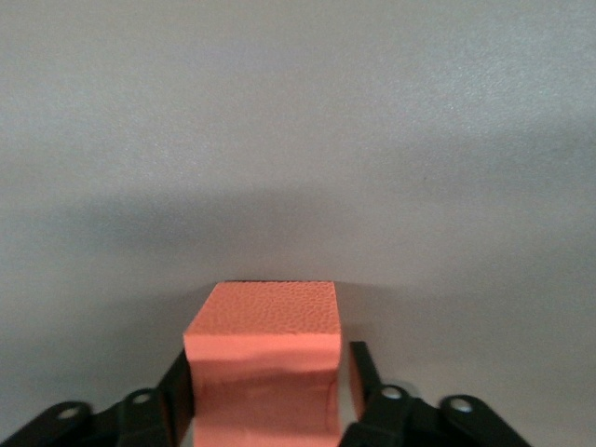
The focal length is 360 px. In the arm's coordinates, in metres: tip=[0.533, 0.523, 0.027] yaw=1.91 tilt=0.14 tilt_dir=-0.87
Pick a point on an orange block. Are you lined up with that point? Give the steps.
Orange block: at (265, 358)
Spot straight below the gripper: (276, 356)
Offset right in the image: about 0.003 m
Offset up in the image: about 0.017 m
Image right, in the arm's axes = (cos(yaw), sin(yaw)) = (cos(1.91), sin(1.91)) = (-0.333, 0.943)
Image up, in the arm's axes = (-sin(yaw), cos(yaw)) = (-0.943, -0.333)
Move = offset right * image right + offset up * image up = 0.003 * (-0.333, 0.943) + 0.017 * (-0.943, -0.333) = (-0.017, -0.003) m
New position = tip + move = (0.533, 0.523) + (-0.017, -0.003) = (0.516, 0.520) m
Length of the move = sqrt((-0.017)^2 + (-0.003)^2) = 0.017 m
Lined up (within 0.02 m)? 0.017 < 0.02, so yes
